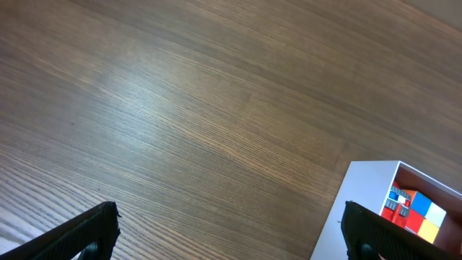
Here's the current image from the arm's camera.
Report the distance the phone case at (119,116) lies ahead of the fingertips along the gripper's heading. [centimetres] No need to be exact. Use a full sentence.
I don't see a phone case.

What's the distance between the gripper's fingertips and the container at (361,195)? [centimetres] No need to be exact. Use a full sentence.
The container at (361,195) sits 26 centimetres from the gripper's fingertips.

